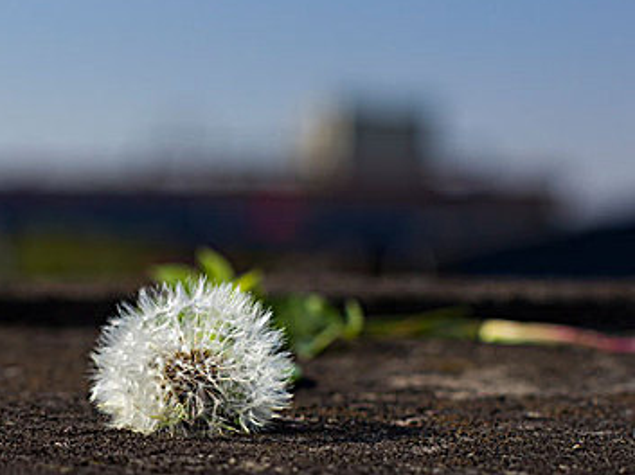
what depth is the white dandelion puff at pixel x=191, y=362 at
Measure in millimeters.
Around 312 millimeters.
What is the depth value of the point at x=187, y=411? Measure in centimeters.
I'd say 31.2 centimeters.
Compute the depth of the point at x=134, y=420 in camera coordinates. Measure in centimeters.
Its depth is about 31.2 centimeters.
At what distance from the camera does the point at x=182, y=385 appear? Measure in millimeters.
About 312 millimeters from the camera.
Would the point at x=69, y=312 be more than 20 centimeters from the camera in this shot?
Yes
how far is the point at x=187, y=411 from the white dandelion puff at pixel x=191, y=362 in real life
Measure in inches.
Estimated: 0.4 inches.
